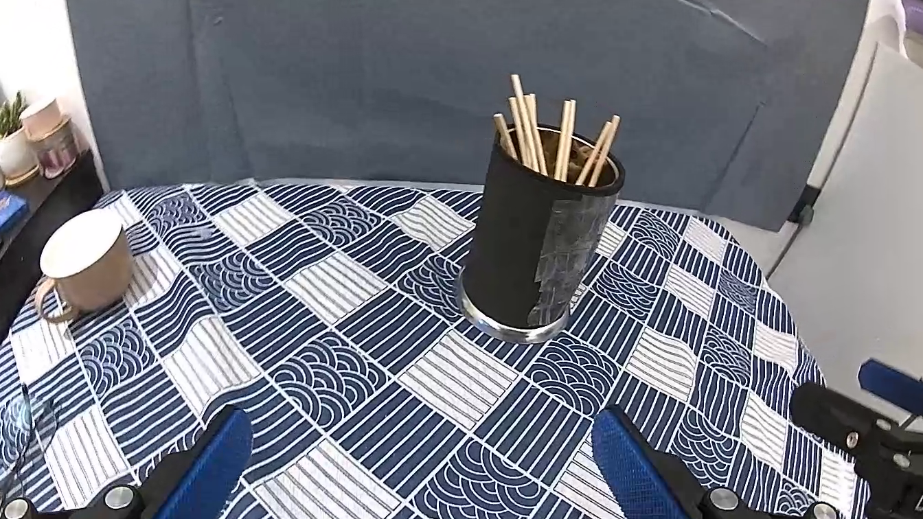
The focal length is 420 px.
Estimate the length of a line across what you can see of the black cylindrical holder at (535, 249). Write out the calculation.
Actual size ≈ 9.6 cm
Edge pixels: (476, 227), (590, 255)
Size in pixels = √((590 - 476)² + (255 - 227)²) = 117 px
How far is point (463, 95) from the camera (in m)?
0.448
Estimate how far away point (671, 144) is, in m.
0.494
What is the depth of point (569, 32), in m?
0.390
